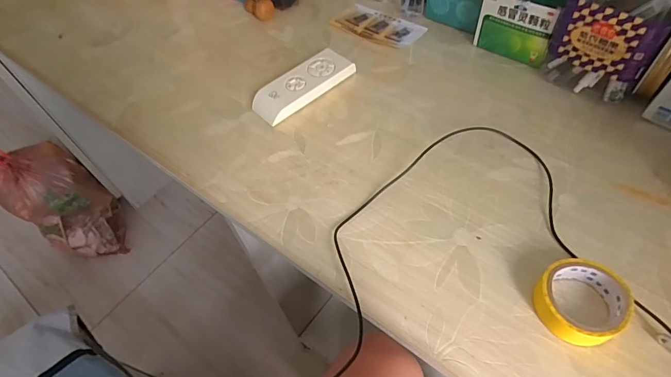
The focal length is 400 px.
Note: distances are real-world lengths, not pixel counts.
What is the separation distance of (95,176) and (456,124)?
104.3cm

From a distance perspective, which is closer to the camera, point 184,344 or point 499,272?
point 499,272

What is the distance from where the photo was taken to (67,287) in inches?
41.78

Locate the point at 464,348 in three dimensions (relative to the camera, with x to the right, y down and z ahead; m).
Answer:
(0.097, 0.121, 0.300)

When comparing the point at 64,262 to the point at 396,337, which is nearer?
the point at 396,337

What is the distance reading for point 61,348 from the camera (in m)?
0.537

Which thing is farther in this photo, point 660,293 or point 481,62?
point 481,62

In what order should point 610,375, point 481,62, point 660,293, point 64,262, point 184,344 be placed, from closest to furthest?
point 610,375 < point 660,293 < point 481,62 < point 184,344 < point 64,262

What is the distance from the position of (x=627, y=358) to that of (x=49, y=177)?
3.930 ft

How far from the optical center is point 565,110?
1.413 feet

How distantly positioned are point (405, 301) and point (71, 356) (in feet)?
1.586

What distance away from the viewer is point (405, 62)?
19.56 inches

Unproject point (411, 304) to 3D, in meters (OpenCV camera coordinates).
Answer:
(0.061, 0.094, 0.324)

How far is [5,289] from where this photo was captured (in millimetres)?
1162

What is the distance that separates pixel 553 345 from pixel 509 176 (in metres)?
0.158

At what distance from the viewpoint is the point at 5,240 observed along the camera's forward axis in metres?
1.166

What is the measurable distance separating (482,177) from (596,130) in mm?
141

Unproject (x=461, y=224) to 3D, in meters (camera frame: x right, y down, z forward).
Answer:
(0.114, 0.033, 0.361)

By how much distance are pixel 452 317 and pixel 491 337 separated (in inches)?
1.22

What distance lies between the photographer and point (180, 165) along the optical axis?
0.427m

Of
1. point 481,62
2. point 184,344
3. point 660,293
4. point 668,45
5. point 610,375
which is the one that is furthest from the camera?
point 184,344

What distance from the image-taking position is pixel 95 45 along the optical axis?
0.572 meters

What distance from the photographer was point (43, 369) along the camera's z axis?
0.517 metres
